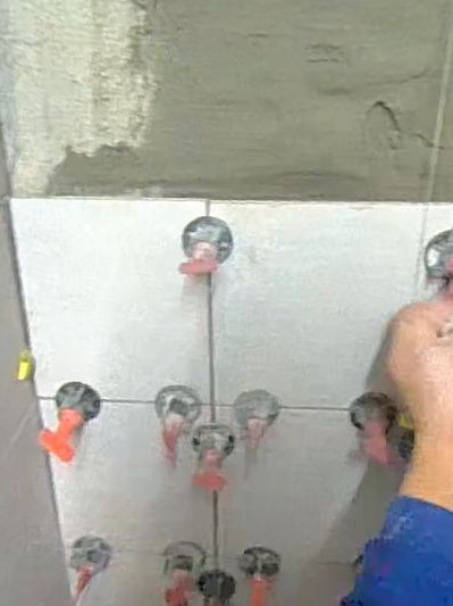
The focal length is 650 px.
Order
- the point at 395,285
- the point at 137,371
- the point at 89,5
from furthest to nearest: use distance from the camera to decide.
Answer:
the point at 137,371 > the point at 395,285 > the point at 89,5

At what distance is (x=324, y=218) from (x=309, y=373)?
11.1 cm

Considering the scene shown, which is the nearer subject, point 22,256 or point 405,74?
point 405,74

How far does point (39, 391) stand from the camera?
1.534 feet

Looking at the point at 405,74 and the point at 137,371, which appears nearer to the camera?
the point at 405,74

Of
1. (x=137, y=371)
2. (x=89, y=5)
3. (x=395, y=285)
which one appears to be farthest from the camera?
(x=137, y=371)

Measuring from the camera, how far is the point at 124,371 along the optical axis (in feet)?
1.51

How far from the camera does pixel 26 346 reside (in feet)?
1.47

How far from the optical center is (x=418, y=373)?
0.36m

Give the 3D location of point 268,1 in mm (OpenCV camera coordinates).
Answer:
(24, -172, 366)

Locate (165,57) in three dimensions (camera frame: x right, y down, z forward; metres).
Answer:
(-0.036, -0.146, 0.382)

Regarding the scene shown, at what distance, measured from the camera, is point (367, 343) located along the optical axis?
0.43 m

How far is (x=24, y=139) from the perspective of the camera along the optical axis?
0.41m

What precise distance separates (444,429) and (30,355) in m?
0.28

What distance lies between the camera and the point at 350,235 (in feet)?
1.32

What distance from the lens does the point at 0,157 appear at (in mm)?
406

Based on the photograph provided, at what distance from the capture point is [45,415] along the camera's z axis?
48.4 cm

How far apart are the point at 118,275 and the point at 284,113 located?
0.15 meters

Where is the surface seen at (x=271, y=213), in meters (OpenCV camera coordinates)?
(0.028, -0.056, 0.400)

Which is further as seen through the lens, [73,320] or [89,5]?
[73,320]

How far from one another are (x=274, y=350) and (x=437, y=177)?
0.15 m

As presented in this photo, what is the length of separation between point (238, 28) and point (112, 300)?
7.50 inches

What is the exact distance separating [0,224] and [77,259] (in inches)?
2.11
